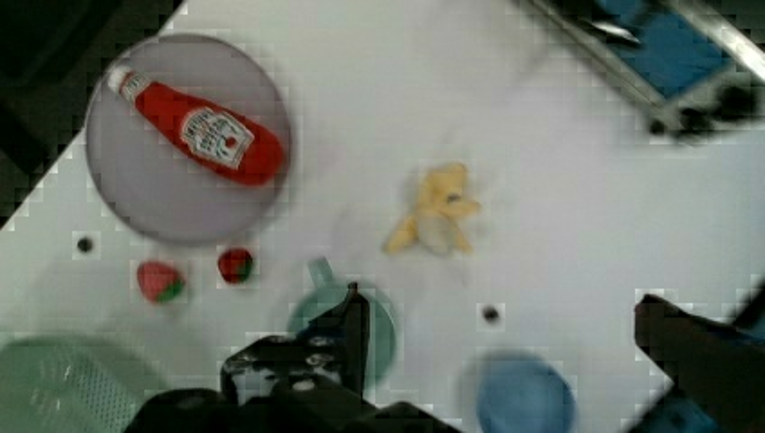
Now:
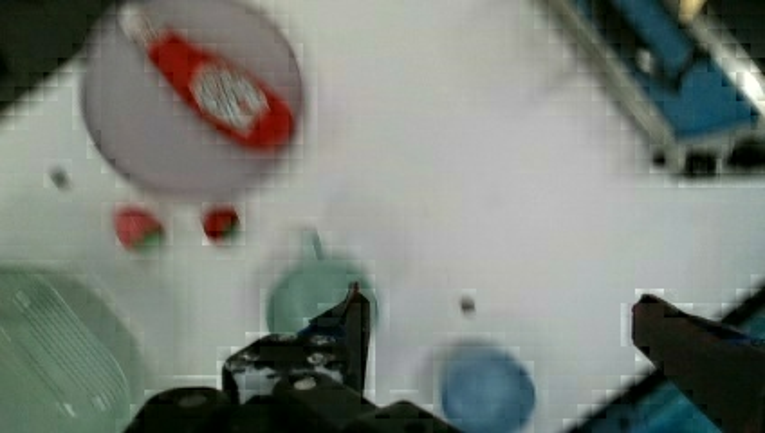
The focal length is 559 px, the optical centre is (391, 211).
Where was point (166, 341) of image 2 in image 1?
hidden
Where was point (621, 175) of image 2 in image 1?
[626, 150]
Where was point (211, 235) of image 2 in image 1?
[228, 278]
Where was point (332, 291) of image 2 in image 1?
hidden
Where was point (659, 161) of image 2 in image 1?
[656, 131]
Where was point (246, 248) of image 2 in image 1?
[262, 285]
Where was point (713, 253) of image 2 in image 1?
[724, 211]
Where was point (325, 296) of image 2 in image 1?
hidden
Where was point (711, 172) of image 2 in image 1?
[715, 134]
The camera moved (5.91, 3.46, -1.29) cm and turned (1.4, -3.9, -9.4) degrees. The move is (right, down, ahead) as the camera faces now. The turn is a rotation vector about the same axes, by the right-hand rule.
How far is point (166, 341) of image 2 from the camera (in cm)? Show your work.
Match in image 1: hidden, so can't triangulate
Depth: about 65.0 cm
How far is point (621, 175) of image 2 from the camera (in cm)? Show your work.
Match in image 1: (626, 150)
Lens distortion: small
With the camera's turn undone = (626, 150) rotated by (-1.4, 3.9, 9.4) degrees = (678, 206)
Shift in x = 678 - 621 = 57 px
Pixels from centre = 678 - 391 = 287 px
Depth = (focal length * move right - pixels from centre * move ahead) / shift = (559 * 5.91 - 287 * (-1.29)) / 57 = (3303.69 - (-370.23)) / 57 = 3673.92 / 57 = 64.5 cm
